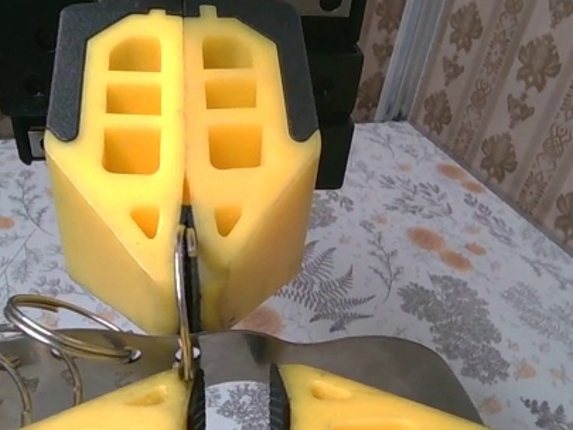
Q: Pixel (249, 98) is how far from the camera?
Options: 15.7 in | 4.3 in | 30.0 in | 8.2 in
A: 4.3 in
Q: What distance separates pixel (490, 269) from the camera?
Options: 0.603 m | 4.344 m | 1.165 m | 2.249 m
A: 0.603 m
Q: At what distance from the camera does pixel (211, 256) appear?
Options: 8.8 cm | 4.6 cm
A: 8.8 cm
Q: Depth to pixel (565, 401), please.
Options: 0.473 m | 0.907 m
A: 0.473 m
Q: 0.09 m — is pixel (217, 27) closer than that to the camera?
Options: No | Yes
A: No
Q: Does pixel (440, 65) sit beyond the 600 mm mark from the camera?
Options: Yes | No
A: Yes
